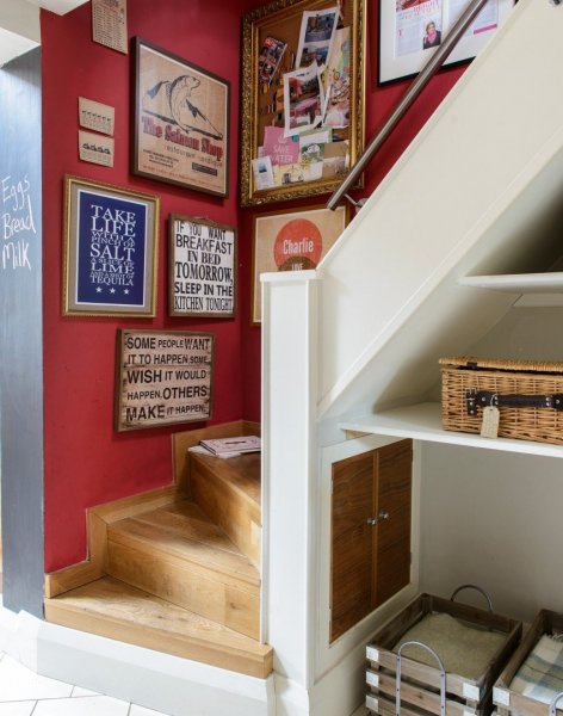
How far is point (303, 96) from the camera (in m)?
2.486
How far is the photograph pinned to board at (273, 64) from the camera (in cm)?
259.2
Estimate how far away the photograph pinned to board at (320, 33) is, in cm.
244.3
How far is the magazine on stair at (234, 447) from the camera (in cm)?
257.2
